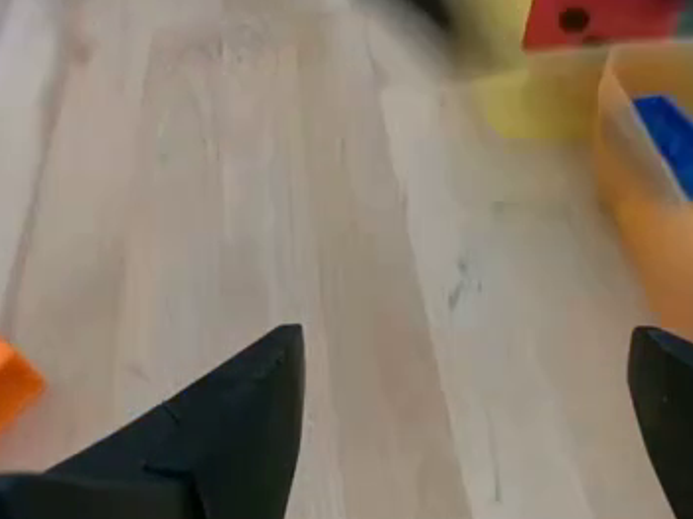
Looking at this photo, what's the depth of the spot at (328, 164)?
1. 34 inches 2. 14 inches 3. 22 inches
Answer:
2. 14 inches
Looking at this photo, what's the depth of the spot at (425, 0)?
1. 7 inches 2. 13 inches
Answer:
1. 7 inches
Looking at this photo, what's the depth of the spot at (271, 152)?
1. 2 inches 2. 7 inches 3. 14 inches 4. 4 inches
Answer:
3. 14 inches
Looking at this photo, what's the depth of the spot at (429, 304)?
1. 26 inches 2. 5 inches 3. 55 inches 4. 12 inches
Answer:
4. 12 inches
